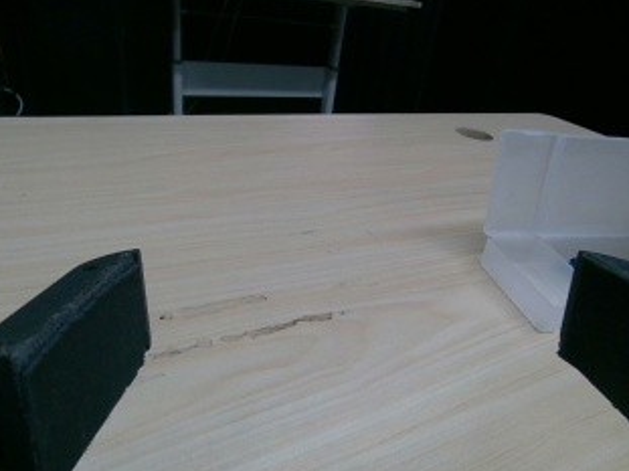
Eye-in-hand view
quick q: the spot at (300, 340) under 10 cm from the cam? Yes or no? no
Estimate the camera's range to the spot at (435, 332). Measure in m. 0.239 m
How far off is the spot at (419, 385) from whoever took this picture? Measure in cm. 20.7 cm
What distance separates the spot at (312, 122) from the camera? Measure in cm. 52.4 cm
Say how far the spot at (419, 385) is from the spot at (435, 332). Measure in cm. 4.0 cm
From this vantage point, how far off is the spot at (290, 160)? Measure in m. 0.418 m
